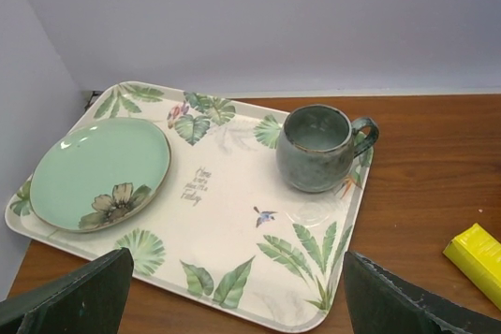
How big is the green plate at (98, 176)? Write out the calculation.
True span ≈ 19.5 cm
Edge pixels: (30, 203), (169, 147)
Span in pixels = √((169 - 30)² + (203 - 147)²) = 150 px
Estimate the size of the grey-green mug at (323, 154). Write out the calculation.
True span ≈ 10.5 cm
Edge pixels: (313, 191), (336, 109)
Span in pixels = √((336 - 313)² + (191 - 109)²) = 85 px
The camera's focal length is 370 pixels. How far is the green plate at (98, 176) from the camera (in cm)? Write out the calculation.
Distance from the camera = focal length × true span / span in pixels = 370 × 19.5 / 150 = 48.1 cm
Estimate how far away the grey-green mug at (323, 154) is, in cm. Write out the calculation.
Distance from the camera = focal length × true span / span in pixels = 370 × 10.5 / 85 = 45.7 cm
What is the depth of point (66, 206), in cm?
48.2
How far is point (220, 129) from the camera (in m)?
0.558
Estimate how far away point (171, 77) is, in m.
0.622
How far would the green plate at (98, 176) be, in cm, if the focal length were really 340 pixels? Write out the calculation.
Distance from the camera = focal length × true span / span in pixels = 340 × 19.5 / 150 = 44.2 cm
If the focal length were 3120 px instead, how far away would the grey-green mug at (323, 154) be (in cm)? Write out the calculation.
Distance from the camera = focal length × true span / span in pixels = 3120 × 10.5 / 85 = 385.4 cm
